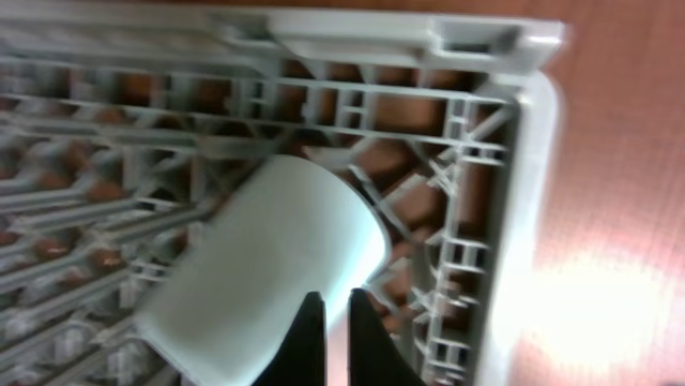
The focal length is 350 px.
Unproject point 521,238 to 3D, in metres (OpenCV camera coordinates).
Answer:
(0.102, 0.026, 0.194)

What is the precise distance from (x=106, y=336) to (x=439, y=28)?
0.216 metres

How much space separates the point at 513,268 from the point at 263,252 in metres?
0.143

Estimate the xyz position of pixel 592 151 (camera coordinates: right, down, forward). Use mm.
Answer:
(153, -24, 208)

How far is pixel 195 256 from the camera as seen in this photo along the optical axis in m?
0.137

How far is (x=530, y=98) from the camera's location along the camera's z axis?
18.4 cm

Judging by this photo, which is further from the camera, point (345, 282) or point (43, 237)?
point (43, 237)

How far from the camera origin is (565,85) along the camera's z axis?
20.6 centimetres

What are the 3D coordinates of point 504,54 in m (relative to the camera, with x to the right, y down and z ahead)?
(0.066, -0.054, 0.137)

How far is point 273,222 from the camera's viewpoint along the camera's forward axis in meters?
0.139

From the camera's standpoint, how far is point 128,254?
26.0cm

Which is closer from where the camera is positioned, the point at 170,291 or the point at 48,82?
the point at 170,291

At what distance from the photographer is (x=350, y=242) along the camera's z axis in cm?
14.1

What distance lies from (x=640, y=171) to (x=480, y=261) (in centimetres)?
10.7

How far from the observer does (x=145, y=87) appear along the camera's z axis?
0.253 metres

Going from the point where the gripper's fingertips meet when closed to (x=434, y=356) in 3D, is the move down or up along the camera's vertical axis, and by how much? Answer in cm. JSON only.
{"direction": "down", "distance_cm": 7.2}

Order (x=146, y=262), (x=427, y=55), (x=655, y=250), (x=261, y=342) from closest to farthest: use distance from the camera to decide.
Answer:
(x=261, y=342)
(x=427, y=55)
(x=655, y=250)
(x=146, y=262)

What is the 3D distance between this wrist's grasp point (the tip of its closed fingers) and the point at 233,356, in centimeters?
5.2

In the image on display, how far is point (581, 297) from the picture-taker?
0.716 ft

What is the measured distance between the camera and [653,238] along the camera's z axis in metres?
0.207

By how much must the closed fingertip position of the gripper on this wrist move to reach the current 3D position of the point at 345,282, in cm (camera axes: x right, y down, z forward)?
(0.3, 0.1, 4.4)

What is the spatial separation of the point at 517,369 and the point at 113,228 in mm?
262

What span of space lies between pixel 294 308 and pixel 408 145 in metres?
0.135

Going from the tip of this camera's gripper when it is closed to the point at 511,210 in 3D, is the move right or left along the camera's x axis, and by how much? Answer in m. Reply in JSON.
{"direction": "right", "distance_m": 0.096}

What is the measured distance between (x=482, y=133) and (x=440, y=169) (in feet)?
0.106

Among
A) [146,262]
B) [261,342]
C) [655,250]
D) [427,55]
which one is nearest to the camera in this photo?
[261,342]
